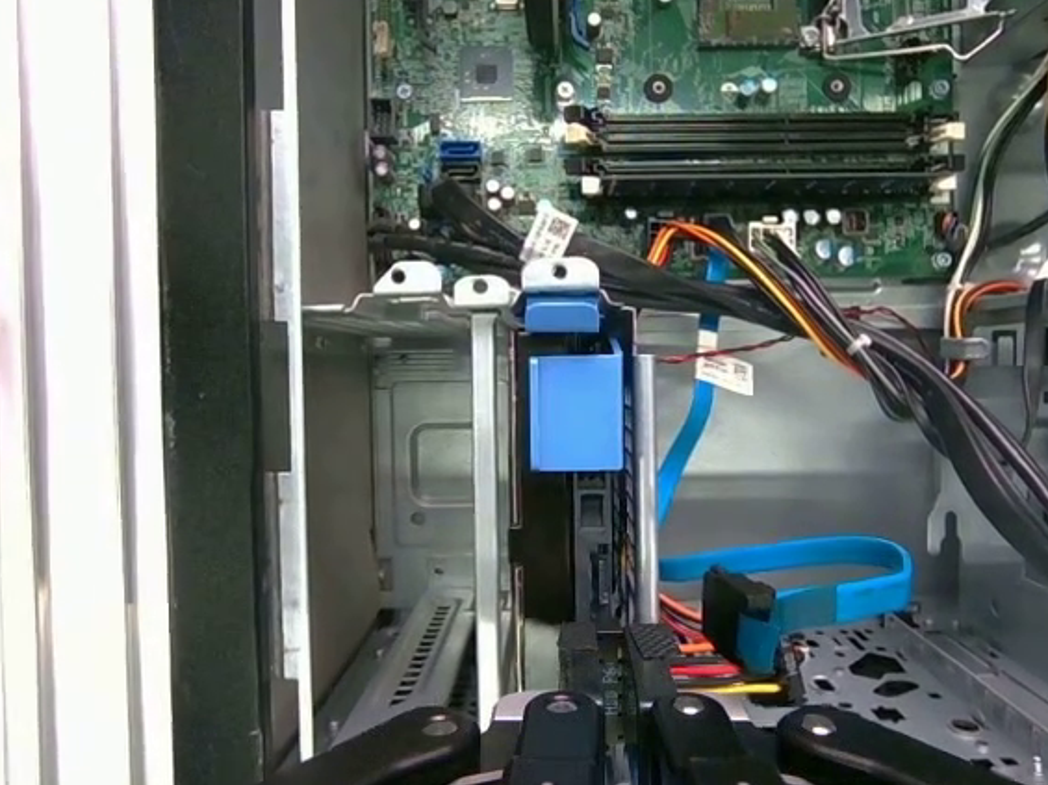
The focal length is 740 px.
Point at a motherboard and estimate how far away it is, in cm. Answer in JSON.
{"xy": [629, 77], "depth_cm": 30.6}
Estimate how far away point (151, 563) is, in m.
0.325
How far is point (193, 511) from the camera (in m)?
0.149
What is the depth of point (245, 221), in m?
0.149
